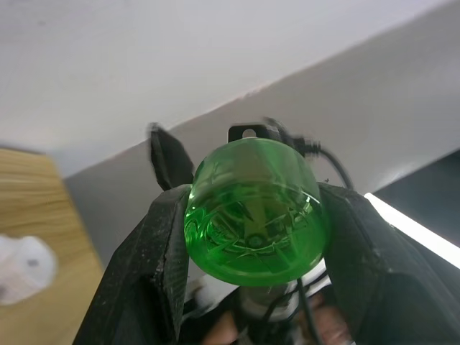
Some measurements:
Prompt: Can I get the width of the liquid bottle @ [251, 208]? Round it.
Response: 4 centimetres

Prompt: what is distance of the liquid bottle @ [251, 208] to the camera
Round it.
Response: It's 8 centimetres away.

